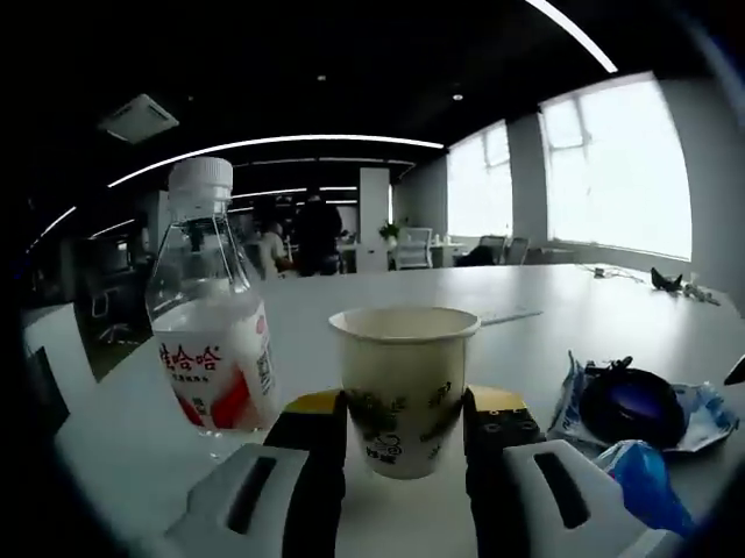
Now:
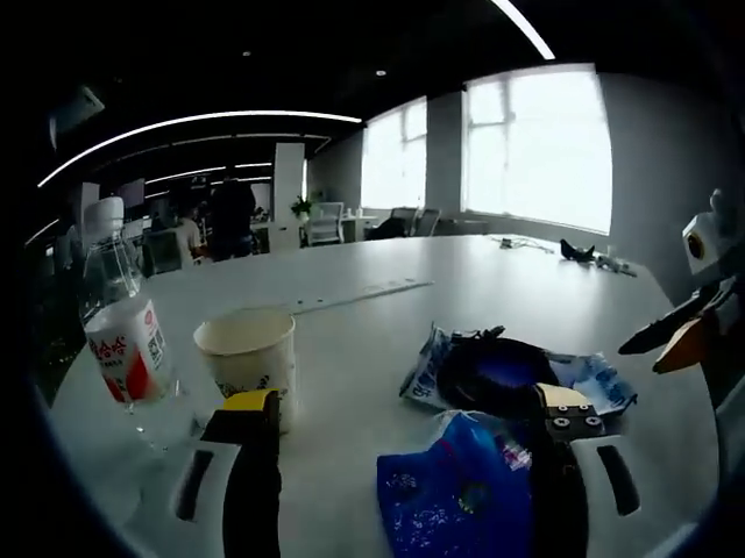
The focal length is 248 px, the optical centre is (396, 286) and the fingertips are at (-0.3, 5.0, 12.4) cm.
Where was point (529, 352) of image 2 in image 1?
[654, 382]
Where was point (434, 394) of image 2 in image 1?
[580, 428]
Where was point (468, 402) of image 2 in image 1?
[619, 434]
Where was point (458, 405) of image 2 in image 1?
[606, 437]
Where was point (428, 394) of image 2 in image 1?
[576, 428]
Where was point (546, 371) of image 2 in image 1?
[671, 401]
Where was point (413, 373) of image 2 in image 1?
[560, 405]
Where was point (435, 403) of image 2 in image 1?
[584, 437]
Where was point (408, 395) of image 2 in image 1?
[557, 430]
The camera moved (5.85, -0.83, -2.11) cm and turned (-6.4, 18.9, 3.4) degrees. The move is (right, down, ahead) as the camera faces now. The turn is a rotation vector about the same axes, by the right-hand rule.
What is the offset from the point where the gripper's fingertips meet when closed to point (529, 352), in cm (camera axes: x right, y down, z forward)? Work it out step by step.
In image 1: (654, 382)
Lens distortion: too large to triangulate
Depth by eye ≈ 21.5 cm
Right of the camera ≈ 13.2 cm
Down from the camera ≈ 6.6 cm
From the fingertips = (right, down, depth) - fingertips = (13.2, 6.6, 21.5) - (-0.3, 5.0, 12.4) = (13.5, 1.6, 9.1) cm
Would closing now pinch that exact spot? no
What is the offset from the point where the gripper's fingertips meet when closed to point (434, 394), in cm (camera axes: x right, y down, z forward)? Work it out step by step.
In image 1: (580, 428)
Lens distortion: too large to triangulate
Depth by eye ≈ 18.6 cm
Right of the camera ≈ 3.1 cm
Down from the camera ≈ 8.8 cm
From the fingertips = (right, down, depth) - fingertips = (3.1, 8.8, 18.6) - (-0.3, 5.0, 12.4) = (3.4, 3.8, 6.2) cm
Would closing now pinch that exact spot? no
